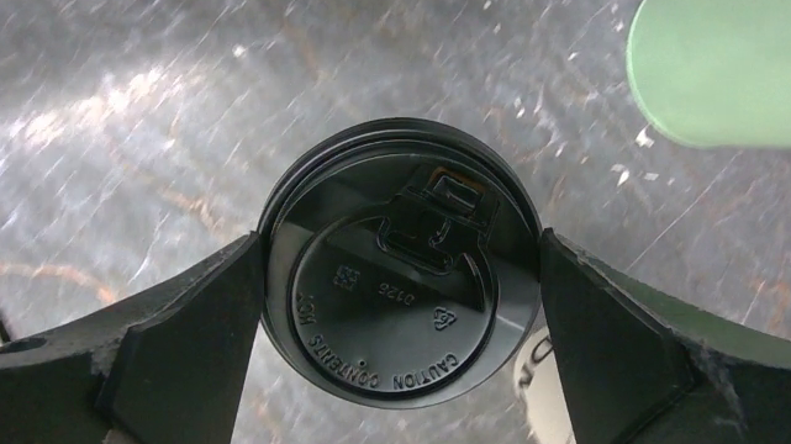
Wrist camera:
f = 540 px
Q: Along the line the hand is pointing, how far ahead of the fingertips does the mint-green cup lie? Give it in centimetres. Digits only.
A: 9.0
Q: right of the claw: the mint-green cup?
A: yes
